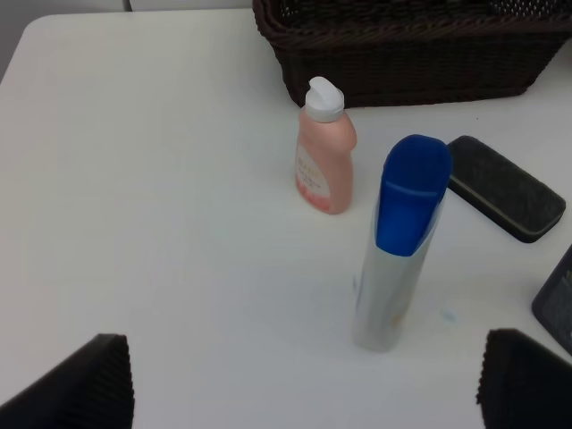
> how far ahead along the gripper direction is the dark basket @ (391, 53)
35.4 cm.
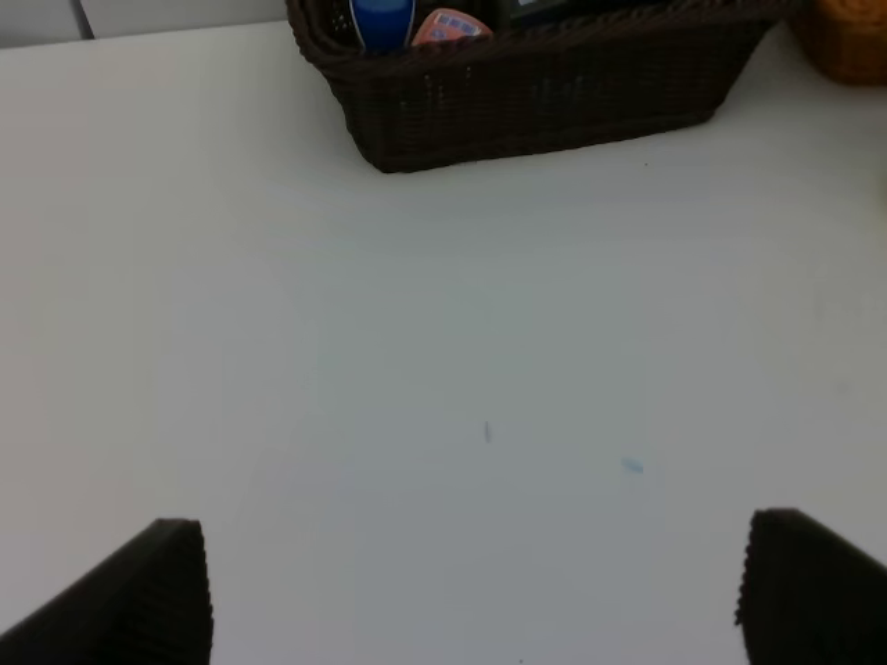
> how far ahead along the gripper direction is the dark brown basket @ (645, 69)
38.0 cm.
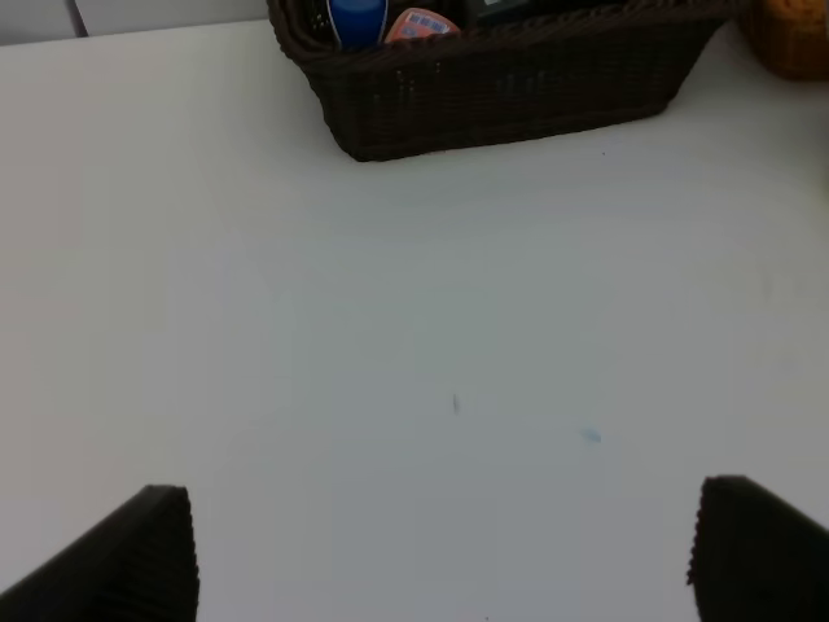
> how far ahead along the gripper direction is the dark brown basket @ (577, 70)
37.8 cm.
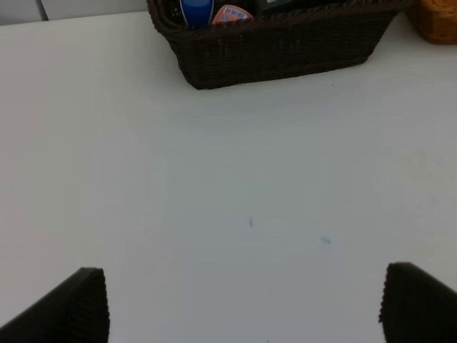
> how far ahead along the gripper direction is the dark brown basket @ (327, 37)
38.0 cm.
